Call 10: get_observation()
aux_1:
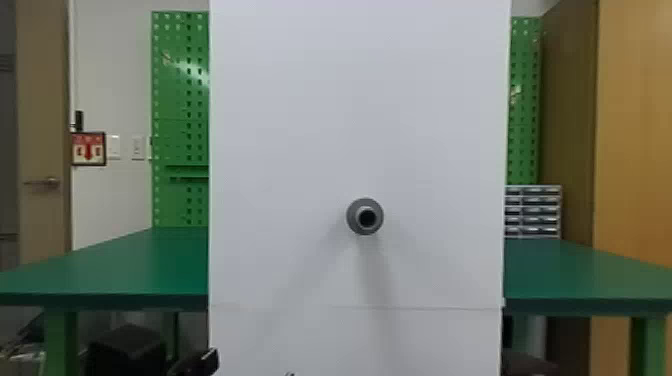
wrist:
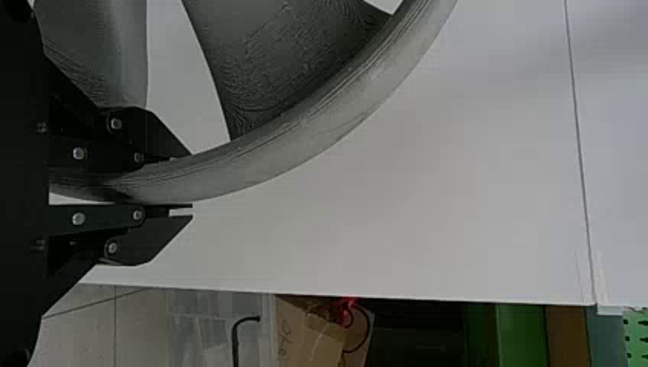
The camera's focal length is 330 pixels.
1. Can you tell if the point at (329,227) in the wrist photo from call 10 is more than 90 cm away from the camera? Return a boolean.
false
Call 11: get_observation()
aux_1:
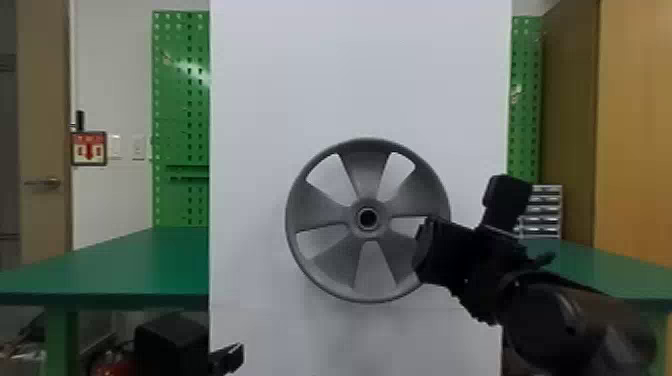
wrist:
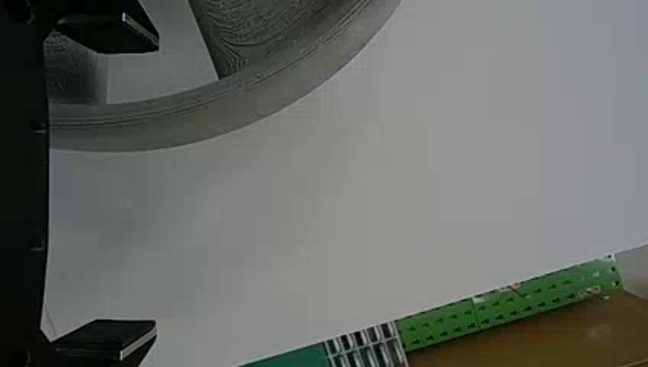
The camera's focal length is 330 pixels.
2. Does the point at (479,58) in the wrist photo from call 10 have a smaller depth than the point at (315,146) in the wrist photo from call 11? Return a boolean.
false
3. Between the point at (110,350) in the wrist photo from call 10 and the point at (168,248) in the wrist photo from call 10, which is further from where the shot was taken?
the point at (110,350) in the wrist photo from call 10
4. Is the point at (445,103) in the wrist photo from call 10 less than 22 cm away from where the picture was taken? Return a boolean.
false
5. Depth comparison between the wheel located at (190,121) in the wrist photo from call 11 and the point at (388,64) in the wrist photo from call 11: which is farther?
the point at (388,64) in the wrist photo from call 11
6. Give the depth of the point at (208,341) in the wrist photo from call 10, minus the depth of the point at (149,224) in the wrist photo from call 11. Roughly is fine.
55 cm
